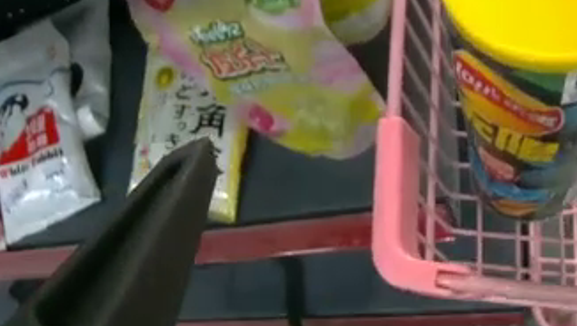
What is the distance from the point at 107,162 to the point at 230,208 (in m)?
0.186

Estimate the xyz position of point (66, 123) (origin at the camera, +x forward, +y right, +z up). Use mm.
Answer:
(666, -231, 42)

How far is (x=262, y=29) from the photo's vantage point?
396mm

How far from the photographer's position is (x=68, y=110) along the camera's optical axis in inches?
26.31

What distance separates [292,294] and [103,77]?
45.8cm

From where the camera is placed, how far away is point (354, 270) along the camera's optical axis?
915 millimetres

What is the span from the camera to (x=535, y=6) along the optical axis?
14.4cm

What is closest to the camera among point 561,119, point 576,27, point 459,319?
point 576,27

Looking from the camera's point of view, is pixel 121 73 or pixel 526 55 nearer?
pixel 526 55

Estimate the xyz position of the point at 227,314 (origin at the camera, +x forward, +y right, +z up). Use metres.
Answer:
(1.027, -0.101, -0.264)

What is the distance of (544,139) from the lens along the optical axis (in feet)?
0.635

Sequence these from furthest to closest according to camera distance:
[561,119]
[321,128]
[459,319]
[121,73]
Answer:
[459,319], [121,73], [321,128], [561,119]

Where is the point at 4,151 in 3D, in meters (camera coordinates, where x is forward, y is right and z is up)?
(0.698, -0.307, 0.012)

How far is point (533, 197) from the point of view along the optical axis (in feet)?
0.878

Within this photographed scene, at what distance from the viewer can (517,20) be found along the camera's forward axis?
0.145m

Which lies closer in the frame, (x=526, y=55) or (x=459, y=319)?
(x=526, y=55)

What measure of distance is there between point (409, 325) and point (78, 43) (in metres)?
0.614

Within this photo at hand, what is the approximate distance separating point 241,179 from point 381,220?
34.3cm

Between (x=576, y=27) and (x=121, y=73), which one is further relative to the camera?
(x=121, y=73)

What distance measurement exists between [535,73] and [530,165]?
0.277 ft

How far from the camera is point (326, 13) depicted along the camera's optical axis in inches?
20.46

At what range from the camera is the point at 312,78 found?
42.3 centimetres
